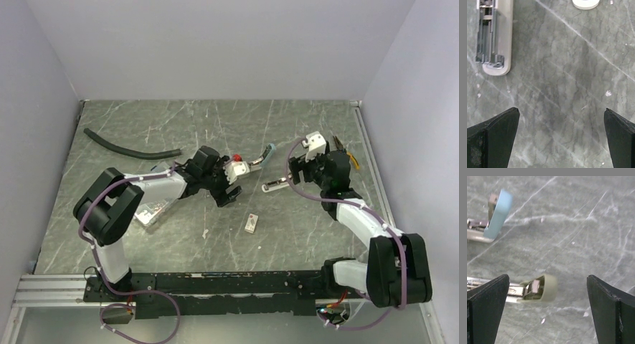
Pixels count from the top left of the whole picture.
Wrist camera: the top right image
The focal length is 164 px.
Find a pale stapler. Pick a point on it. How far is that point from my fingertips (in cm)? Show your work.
Where the fingertips would meet: pixel (560, 110), depth ≈ 14.9 cm
Pale stapler: pixel (493, 38), depth ≈ 16.1 cm
Forward = object depth − fingertip depth = 16.1 − 14.9 = 1.2 cm
Right of the fingertips ≈ -6.7 cm
Down from the fingertips ≈ -7.1 cm
Total distance = √(forward² + right² + down²) = √(1.2² + (-6.7)² + (-7.1)²) = 9.8 cm
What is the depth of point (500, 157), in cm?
10.9
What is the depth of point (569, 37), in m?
0.178
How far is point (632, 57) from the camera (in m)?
0.173
